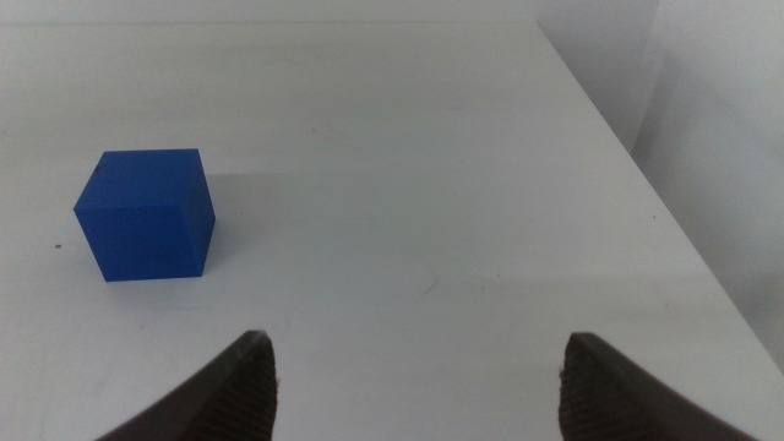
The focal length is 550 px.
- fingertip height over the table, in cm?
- I'd estimate 12.2 centimetres.
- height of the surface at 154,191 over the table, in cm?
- Its height is 5.1 centimetres.
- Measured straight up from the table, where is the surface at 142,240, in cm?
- It's 2.8 centimetres up.
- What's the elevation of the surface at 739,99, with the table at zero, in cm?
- Its height is 0.0 centimetres.
